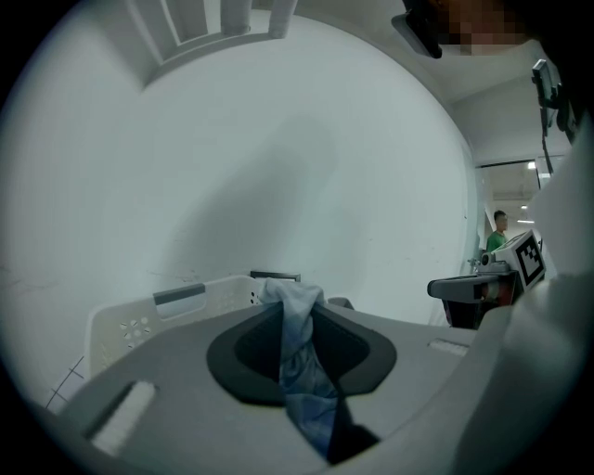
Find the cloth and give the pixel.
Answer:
(300, 363)

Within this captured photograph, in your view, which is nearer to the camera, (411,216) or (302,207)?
(302,207)

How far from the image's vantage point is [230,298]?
251mm

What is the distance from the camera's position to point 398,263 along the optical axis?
57.1 centimetres

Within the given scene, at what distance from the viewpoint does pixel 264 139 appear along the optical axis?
38.9 cm

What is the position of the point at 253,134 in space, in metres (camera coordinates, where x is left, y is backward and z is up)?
(0.138, -0.378, 0.321)

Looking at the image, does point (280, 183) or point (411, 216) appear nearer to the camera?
point (280, 183)

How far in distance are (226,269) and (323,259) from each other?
1.025 ft

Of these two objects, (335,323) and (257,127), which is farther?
(257,127)

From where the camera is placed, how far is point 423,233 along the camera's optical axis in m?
0.61

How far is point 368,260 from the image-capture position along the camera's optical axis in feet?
1.70

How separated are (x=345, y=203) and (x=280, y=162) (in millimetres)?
260

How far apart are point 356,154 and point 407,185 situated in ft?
1.06

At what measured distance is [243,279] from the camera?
0.27 meters

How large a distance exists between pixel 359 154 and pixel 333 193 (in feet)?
0.69

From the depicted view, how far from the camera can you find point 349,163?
46.7cm

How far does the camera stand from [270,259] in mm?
425

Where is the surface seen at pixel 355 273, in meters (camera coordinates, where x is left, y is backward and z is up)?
(-0.222, -0.506, -0.145)
